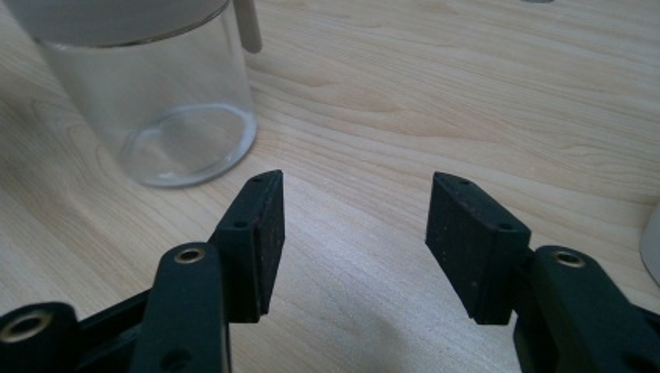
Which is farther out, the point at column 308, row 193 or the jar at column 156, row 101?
point at column 308, row 193

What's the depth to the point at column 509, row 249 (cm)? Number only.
7.1

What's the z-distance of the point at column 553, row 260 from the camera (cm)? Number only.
6.6

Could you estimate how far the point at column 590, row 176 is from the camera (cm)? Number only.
17.6

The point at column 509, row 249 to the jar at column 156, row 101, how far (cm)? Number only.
14.4

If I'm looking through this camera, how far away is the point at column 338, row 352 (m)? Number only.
0.121

